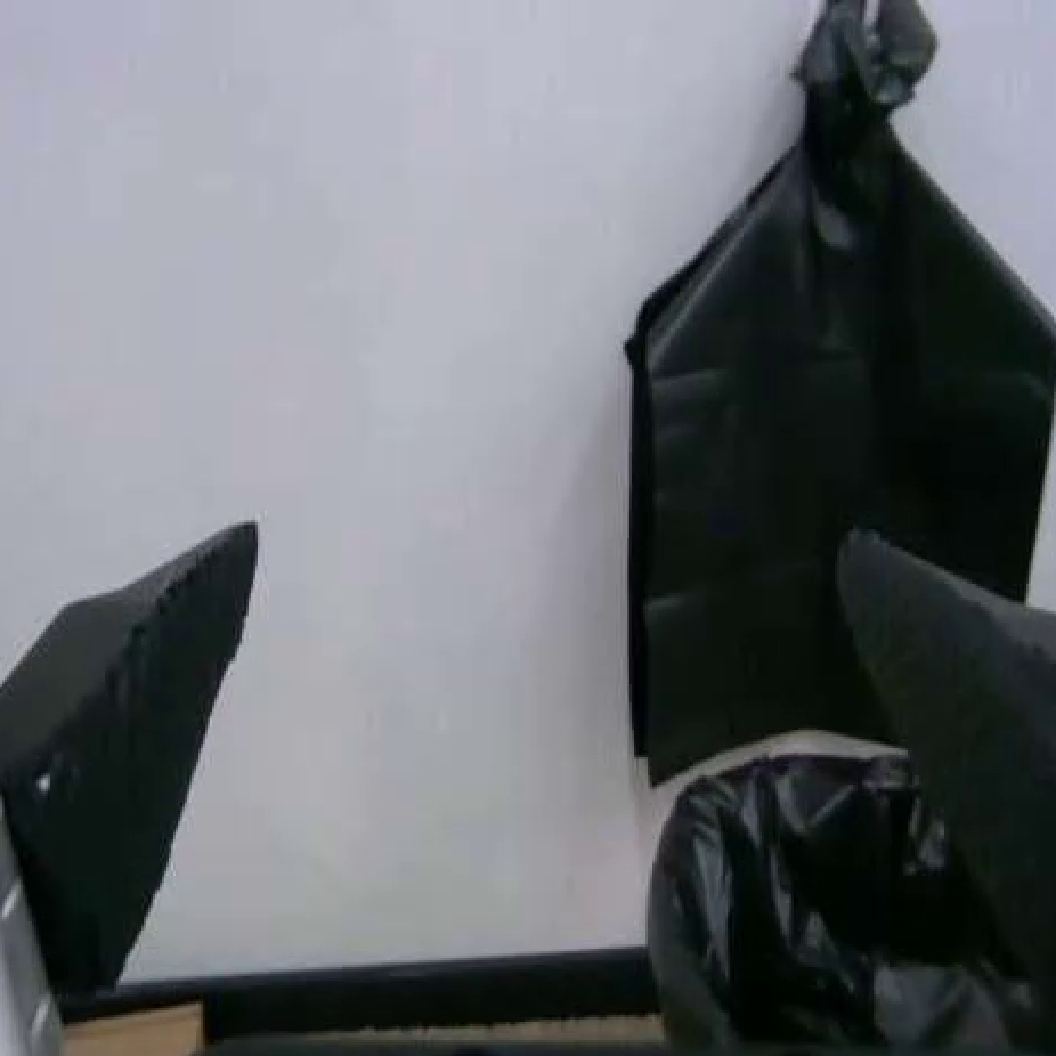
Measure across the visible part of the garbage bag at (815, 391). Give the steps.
Real size ≈ 29.2 cm
Edges: (632, 391), (1054, 391)
Apparent size = 1054 - 632 = 422 px
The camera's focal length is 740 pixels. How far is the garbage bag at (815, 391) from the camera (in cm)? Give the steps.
Distance from the camera = focal length × real size / apparent size = 740 × 29.2 / 422 = 51.2 cm
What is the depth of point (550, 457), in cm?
56.0
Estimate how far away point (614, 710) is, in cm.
61.2
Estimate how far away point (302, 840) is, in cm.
61.8
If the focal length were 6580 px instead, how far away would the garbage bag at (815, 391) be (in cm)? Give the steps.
Distance from the camera = focal length × real size / apparent size = 6580 × 29.2 / 422 = 455.3 cm
